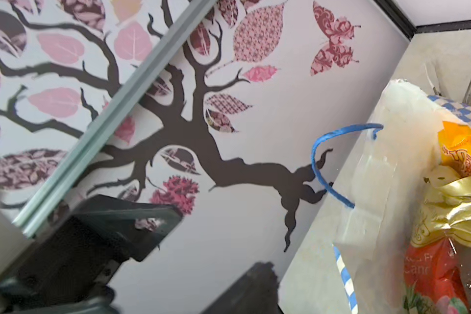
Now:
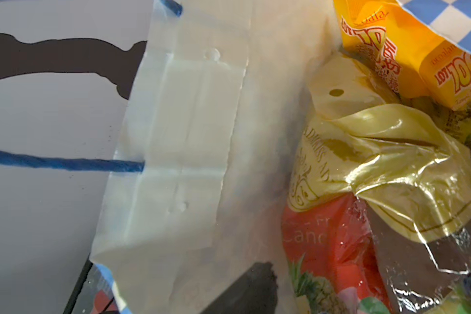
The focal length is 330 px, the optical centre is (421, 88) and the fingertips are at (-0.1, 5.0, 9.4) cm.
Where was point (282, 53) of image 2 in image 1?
[410, 162]
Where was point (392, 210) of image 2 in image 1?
[467, 232]
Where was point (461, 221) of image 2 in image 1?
out of view
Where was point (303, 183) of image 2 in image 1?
[422, 226]
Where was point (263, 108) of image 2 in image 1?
[400, 190]
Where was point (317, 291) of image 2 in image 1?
[423, 305]
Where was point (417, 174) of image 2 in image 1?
out of view
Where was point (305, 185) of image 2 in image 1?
[423, 226]
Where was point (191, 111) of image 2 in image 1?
[373, 184]
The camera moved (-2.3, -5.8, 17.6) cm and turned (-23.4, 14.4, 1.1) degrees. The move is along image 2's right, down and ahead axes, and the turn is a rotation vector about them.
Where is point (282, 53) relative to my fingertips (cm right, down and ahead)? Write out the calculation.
Match in image 1: (410, 162)
Lens distortion: small
With the camera's turn undone = (410, 162) rotated by (23.4, -14.4, -1.1) degrees = (324, 26)
Disparity in x = 324 - 282 = 42 px
Pixels from centre = 324 - 421 = -97 px
Depth = (focal length * move right - pixels from centre * move ahead) / disparity = (330 * (-2.3) - (-97) * 17.6) / 42 = (-759 - (-1707.2)) / 42 = 948.2 / 42 = 22.6 cm
Right of the camera: about -9.5 cm
Down from the camera: about -2.2 cm
From the fingertips = (right, down, depth) - fingertips = (-9.5, -2.2, 22.6) - (-0.1, 5.0, 9.4) = (-9.4, -7.2, 13.2) cm
Would closing now pinch that exact spot? no
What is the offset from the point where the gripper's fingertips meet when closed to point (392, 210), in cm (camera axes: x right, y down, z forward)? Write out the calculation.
Match in image 1: (467, 232)
Lens distortion: small
With the camera's turn undone = (467, 232) rotated by (23.4, -14.4, -1.1) degrees = (383, 88)
Disparity in y = 88 - 210 = -122 px
Pixels from centre = 88 - 88 = 0 px
Depth = (focal length * move down - pixels from centre * move ahead) / disparity = (330 * (-5.8) - 0 * 17.6) / (-122) = (-1914 - 0) / (-122) = -1914 / (-122) = 15.7 cm
Right of the camera: about -1.4 cm
Down from the camera: about 5.5 cm
From the fingertips = (right, down, depth) - fingertips = (-1.4, 5.5, 15.7) - (-0.1, 5.0, 9.4) = (-1.3, 0.5, 6.3) cm
Would closing now pinch that exact spot? no
